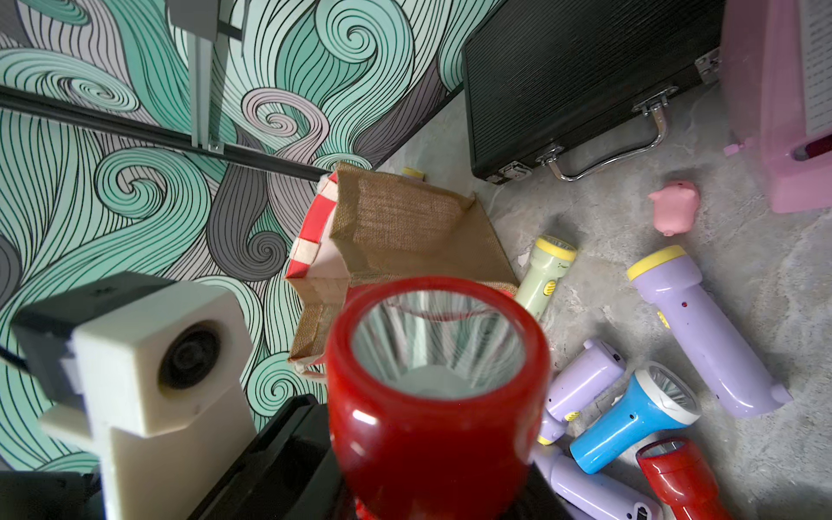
Quick check: fingertips to the lilac flashlight near (x=665, y=277), along the approach axis, how far? Tell me briefly. -> 5.9 inches in the pointing direction.
Compared with the jaws, is the black case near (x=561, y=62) on the left or the right? Tell me briefly. -> Right!
Estimate the straight-line distance from the gripper tips to the red flashlight near (x=671, y=461). Tell me briefly. -> Around 10.3 inches, I'd say.
Exercise: find the lateral displacement from the fingertips to the lilac flashlight near (x=665, y=277). Tell me briefly. -> Estimate: 7.9 inches right.
Tell me whether the jaws would still fall short of the black case once pushed 7.6 inches along their axis. True or false? -> True
